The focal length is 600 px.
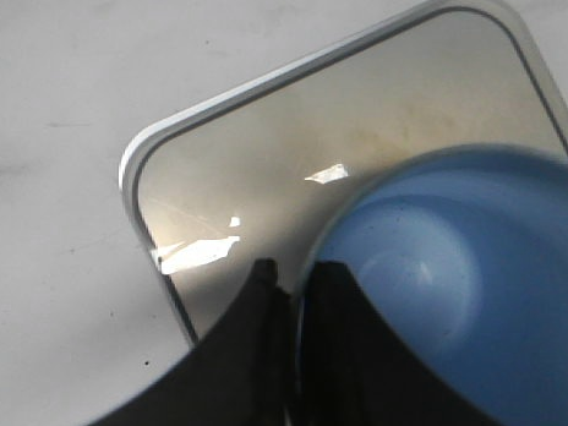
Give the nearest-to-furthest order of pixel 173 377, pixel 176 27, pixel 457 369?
pixel 173 377
pixel 457 369
pixel 176 27

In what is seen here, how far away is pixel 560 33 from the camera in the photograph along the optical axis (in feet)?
0.744

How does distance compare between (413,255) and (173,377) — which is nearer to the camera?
(173,377)

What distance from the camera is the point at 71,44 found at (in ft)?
0.740

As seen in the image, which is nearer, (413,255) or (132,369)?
(413,255)

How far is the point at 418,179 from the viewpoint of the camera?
0.568ft

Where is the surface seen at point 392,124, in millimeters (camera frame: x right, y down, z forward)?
(34, -28, 188)

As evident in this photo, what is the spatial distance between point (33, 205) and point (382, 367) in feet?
0.586

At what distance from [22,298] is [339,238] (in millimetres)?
120

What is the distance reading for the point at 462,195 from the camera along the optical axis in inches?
6.71

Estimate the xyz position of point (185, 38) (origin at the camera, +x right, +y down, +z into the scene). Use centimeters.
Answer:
(-3.7, -6.6, 22.5)

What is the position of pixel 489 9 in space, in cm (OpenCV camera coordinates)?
(8.0, -7.9, 22.6)

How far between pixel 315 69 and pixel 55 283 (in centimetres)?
12.3

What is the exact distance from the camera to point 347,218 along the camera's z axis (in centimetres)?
18.8

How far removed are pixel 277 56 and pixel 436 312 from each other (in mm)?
110

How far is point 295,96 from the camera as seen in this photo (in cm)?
18.7

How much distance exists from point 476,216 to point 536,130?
0.041 metres

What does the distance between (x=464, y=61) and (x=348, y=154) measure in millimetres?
48

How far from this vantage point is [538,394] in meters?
0.156

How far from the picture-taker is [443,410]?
0.236 ft

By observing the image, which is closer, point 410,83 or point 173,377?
point 173,377

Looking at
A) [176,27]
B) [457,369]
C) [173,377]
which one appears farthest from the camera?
[176,27]

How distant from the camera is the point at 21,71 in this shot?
225mm
